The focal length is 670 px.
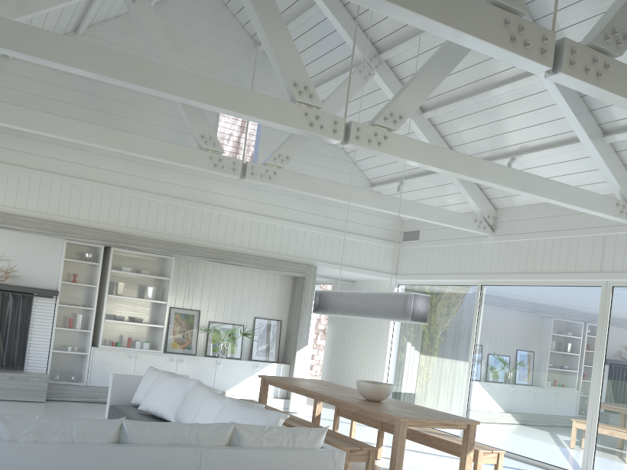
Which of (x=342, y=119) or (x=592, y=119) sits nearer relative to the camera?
(x=342, y=119)

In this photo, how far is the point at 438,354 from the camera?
10.6 metres

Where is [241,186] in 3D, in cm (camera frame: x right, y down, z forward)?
(-112, -74, 1056)

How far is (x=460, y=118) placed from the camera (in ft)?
29.8

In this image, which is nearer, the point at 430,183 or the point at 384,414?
the point at 384,414

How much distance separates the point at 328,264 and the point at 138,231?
10.5 ft

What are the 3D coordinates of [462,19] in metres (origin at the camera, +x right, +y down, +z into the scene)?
(0.78, -1.13, 3.71)

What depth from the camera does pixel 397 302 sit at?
6525mm

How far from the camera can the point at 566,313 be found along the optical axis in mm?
8585

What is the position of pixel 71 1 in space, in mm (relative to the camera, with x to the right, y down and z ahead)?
(-2536, -2425, 7311)

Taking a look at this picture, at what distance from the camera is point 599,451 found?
306 inches

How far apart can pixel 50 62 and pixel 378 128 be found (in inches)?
112

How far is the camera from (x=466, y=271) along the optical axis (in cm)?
1033

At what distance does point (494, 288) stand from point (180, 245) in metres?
4.63

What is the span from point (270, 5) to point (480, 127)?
4099mm

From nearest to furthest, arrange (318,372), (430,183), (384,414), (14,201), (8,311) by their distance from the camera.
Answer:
(384,414) < (14,201) < (8,311) < (430,183) < (318,372)

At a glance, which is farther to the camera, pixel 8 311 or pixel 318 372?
pixel 318 372

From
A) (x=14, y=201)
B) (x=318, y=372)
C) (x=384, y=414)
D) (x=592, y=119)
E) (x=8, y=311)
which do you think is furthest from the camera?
(x=318, y=372)

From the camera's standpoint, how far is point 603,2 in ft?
21.8

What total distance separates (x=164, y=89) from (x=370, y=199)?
4.16 meters

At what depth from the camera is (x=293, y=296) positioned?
1117 cm

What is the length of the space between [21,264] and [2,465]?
595cm

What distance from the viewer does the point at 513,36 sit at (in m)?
3.89
